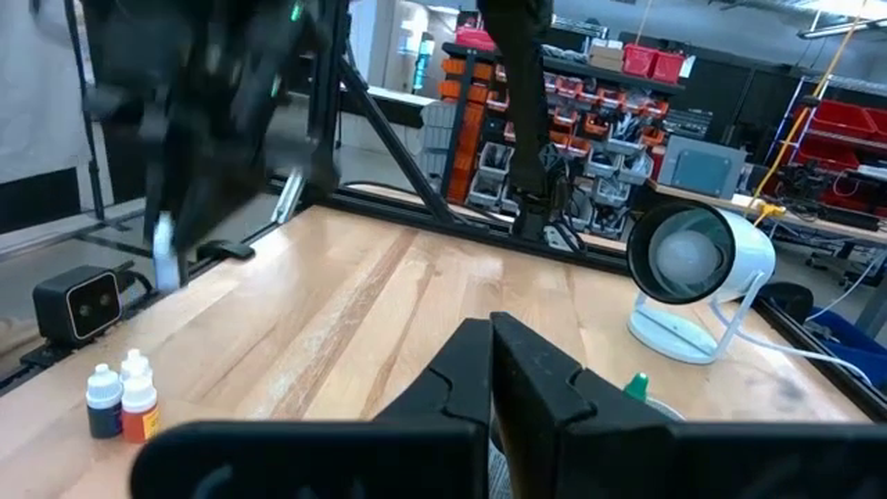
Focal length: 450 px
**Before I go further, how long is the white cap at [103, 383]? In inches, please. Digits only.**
1.0

